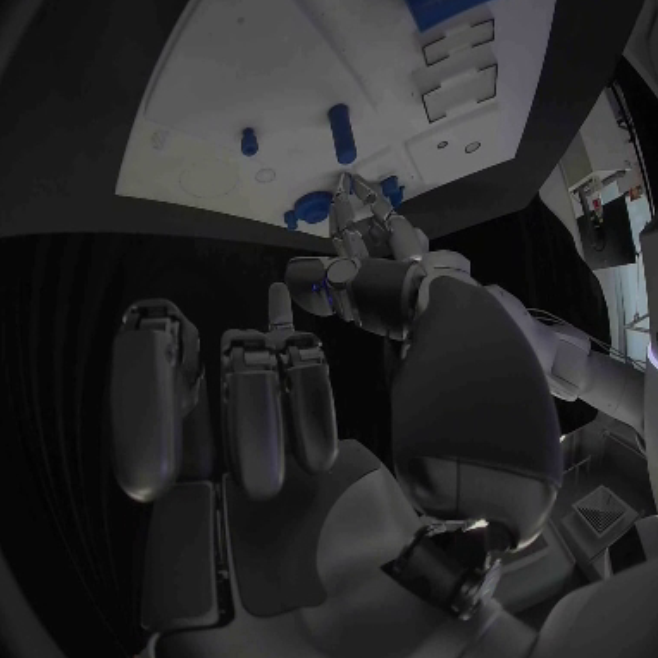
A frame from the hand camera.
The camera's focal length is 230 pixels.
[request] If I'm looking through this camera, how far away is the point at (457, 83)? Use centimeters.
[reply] 12.7 centimeters
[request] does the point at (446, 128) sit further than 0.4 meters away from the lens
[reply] no
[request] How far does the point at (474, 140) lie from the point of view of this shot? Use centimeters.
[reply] 21.9 centimeters
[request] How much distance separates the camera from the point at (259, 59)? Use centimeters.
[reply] 9.8 centimeters
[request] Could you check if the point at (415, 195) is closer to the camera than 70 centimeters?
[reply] yes
